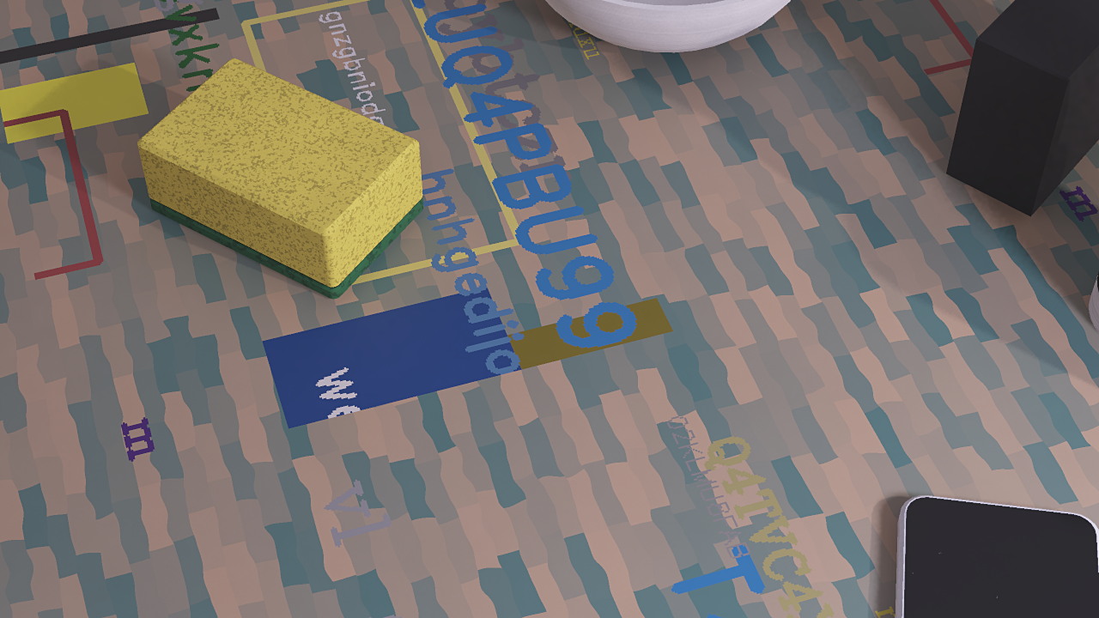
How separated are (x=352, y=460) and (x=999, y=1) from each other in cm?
38.3

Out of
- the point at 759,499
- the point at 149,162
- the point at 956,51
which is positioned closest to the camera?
the point at 759,499

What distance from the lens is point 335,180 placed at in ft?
2.380

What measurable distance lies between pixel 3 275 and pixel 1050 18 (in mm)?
426

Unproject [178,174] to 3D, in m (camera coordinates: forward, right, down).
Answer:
(0.738, -0.146, -0.053)

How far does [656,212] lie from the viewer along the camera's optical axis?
0.769 meters

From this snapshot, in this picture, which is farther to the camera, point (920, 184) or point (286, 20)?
point (286, 20)

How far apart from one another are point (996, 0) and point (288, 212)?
1.157 ft

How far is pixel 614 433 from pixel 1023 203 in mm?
204

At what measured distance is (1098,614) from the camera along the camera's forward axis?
632 mm

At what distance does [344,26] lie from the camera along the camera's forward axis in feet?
2.776

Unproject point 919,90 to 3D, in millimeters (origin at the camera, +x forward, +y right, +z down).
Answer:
(818, 162, -95)

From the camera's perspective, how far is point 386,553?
2.158ft

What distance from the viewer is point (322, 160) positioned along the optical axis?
733mm

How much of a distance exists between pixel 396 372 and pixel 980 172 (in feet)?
0.837

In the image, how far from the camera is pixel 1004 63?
726 millimetres

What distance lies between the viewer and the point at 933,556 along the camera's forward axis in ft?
2.124

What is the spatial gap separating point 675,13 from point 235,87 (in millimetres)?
183

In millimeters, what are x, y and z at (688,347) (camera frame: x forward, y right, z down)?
(721, 53, 15)

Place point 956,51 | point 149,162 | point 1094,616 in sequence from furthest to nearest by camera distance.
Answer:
1. point 956,51
2. point 149,162
3. point 1094,616

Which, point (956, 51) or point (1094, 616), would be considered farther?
point (956, 51)

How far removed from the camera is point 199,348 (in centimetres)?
72.0

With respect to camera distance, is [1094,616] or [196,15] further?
[196,15]
